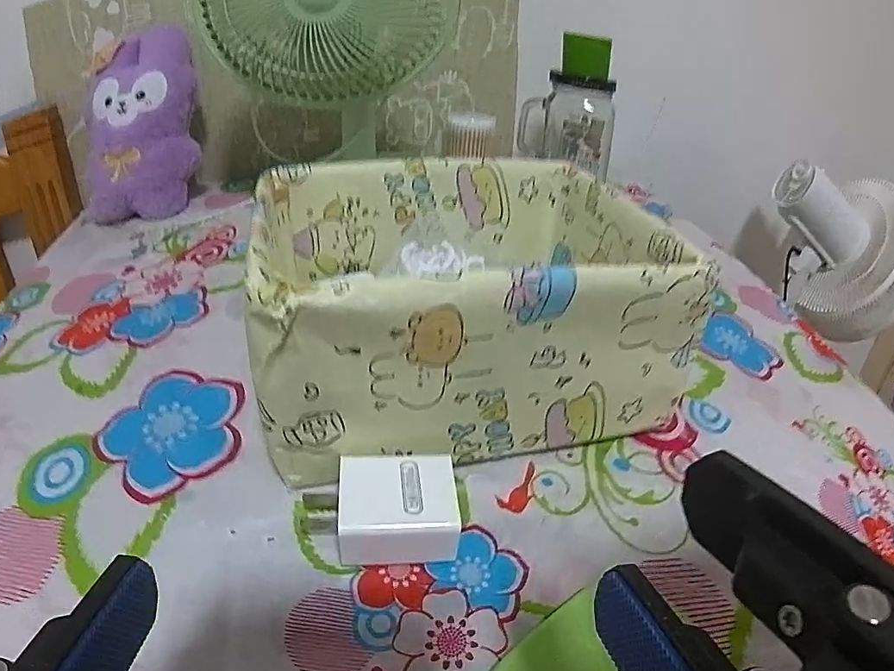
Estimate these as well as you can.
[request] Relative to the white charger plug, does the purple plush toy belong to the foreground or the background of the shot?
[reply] the background
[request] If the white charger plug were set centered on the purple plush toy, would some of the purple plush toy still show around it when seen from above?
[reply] yes
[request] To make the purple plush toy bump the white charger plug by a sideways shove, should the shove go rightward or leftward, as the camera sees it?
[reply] rightward
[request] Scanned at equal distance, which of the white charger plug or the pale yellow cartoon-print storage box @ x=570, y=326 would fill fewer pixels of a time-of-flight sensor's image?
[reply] the white charger plug
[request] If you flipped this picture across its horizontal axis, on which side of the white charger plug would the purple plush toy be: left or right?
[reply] left
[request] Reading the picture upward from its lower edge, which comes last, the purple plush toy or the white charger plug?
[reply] the purple plush toy
